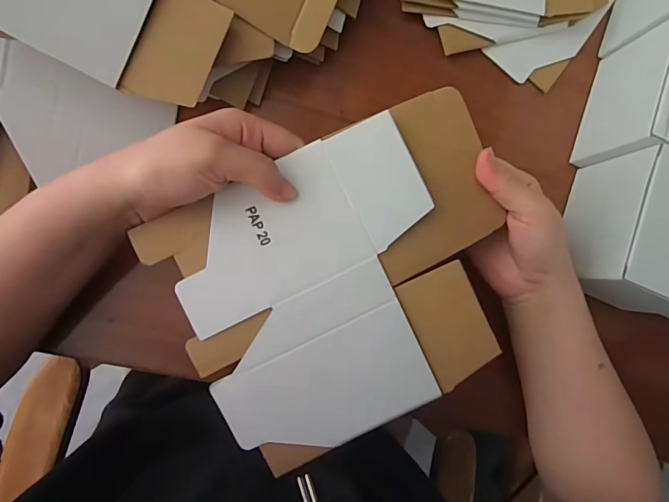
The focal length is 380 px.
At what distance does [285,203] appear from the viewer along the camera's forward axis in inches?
10.18

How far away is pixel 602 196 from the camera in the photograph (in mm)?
339

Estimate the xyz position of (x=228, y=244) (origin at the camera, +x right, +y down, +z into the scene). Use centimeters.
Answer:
(-7.2, -0.4, 26.1)

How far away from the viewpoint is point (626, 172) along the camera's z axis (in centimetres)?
32.5

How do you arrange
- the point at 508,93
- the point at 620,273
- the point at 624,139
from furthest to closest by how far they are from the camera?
the point at 508,93
the point at 624,139
the point at 620,273

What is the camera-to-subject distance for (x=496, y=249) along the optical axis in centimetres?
31.7

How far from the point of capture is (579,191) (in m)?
0.367

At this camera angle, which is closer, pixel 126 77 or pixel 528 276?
pixel 126 77

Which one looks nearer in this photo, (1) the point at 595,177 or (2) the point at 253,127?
(2) the point at 253,127

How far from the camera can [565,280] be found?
11.71 inches

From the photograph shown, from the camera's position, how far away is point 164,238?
26.0cm

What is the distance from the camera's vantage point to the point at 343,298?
0.263 m

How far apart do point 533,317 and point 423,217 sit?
0.436 ft

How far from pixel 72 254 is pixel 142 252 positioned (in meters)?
0.042

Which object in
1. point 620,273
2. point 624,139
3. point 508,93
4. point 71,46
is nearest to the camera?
point 71,46

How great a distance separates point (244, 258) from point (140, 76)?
14.4 centimetres

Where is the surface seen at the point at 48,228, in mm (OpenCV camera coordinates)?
(-172, -13, 228)

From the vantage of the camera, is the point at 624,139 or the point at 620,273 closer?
the point at 620,273

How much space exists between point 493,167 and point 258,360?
0.212 meters

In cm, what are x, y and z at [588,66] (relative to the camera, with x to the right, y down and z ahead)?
(25.5, -18.5, 39.1)

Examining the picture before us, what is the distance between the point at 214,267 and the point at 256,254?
0.100 ft

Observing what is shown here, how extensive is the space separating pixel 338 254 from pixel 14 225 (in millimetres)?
197

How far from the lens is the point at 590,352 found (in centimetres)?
30.2
